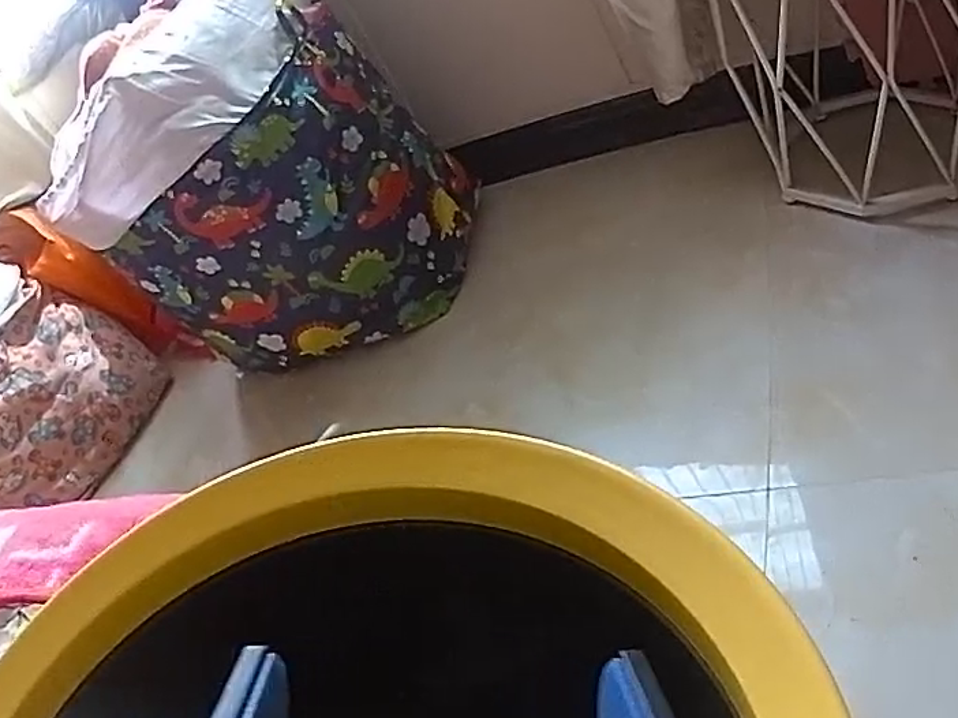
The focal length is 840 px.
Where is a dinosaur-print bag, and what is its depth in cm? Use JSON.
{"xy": [315, 231], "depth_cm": 116.1}
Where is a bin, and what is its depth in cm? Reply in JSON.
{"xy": [445, 589], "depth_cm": 25.7}
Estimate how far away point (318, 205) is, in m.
1.144
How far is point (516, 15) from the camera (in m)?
1.222
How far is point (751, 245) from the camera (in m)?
1.071
